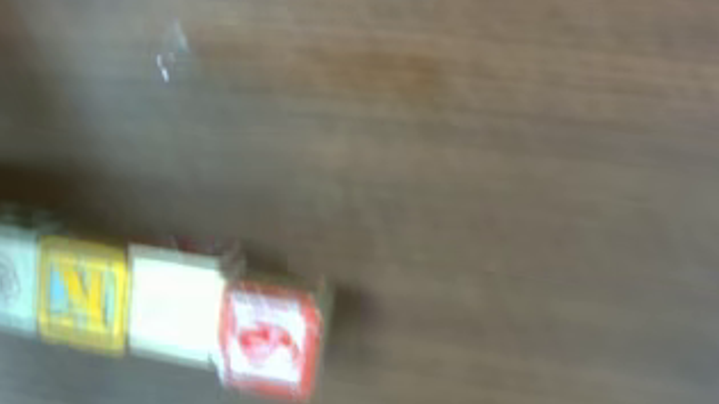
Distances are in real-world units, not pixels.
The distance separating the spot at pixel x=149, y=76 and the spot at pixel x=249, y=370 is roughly 99 mm.
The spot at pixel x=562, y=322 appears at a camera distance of 240 mm.
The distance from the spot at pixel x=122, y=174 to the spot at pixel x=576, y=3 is 150 mm.
